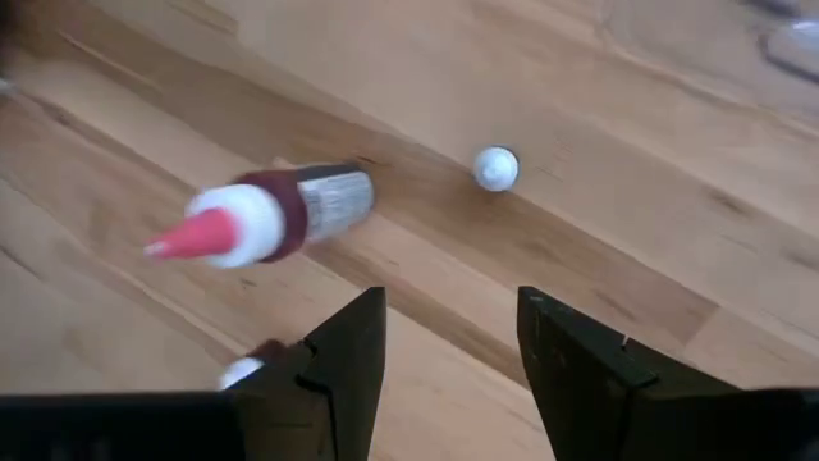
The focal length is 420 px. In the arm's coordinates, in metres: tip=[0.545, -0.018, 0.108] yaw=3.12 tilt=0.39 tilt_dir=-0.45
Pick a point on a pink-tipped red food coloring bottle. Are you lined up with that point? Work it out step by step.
Pink-tipped red food coloring bottle: pixel (262, 217)
Spot straight below the gripper: (508, 229)
Offset right in the picture ≈ -0.067 m
Offset up in the picture ≈ 0.018 m
Picture right, in the arm's axes = (cos(yaw), sin(yaw)) = (cos(3.12), sin(3.12)) = (-1.000, 0.022)
Picture up, in the arm's axes = (-sin(yaw), cos(yaw)) = (-0.022, -1.000)
Move = offset right × picture right + offset up × picture up = -0.067 × (-1.000, 0.022) + 0.018 × (-0.022, -1.000) = (0.067, -0.019) m
New position = tip + move = (0.545, -0.018) + (0.067, -0.019) = (0.612, -0.037) m
Distance to move = √(0.067² + (-0.019)²) = 0.070 m
Lined up (within 0.02 m)? 0.070 ≥ 0.02, so no
